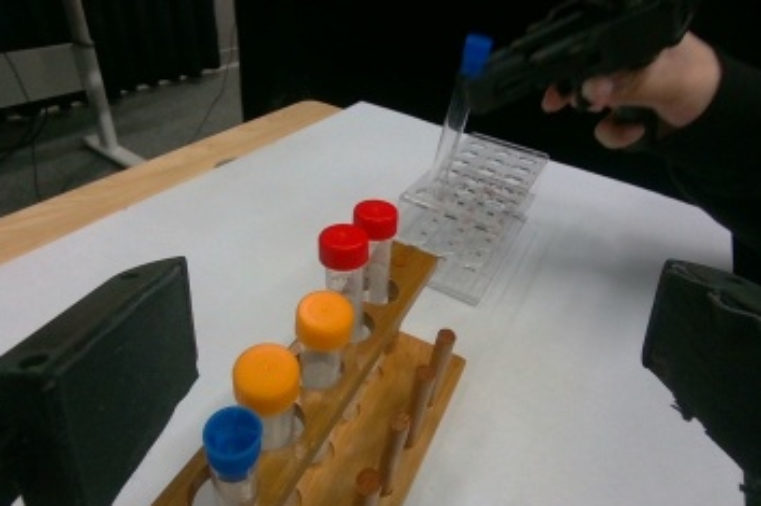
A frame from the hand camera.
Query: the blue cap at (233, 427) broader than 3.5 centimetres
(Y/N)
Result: N.
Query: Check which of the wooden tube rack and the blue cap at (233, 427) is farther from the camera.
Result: The wooden tube rack.
